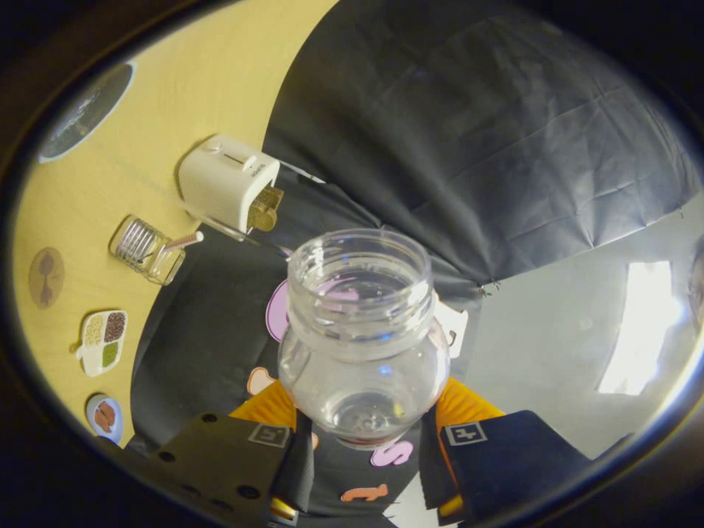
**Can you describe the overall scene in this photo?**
A gripper with orange and black fingers holds a clear, empty jar in front of a wide-angle camera. Behind it is a dark sheet with colourful cutout shapes on it, next to a shiny grey surface. On the left, a pale yellow surface holds a white toaster, a small glass jar and some small dishes.

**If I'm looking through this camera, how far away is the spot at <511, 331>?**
about 117.5 cm

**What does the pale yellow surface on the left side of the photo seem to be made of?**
Wood, or a wood-look material

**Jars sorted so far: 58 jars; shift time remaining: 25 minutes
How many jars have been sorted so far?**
58 jars

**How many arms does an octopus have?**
Eight

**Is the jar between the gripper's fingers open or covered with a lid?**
The jar is open, with no lid on it.

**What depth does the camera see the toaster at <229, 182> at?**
about 35.4 cm

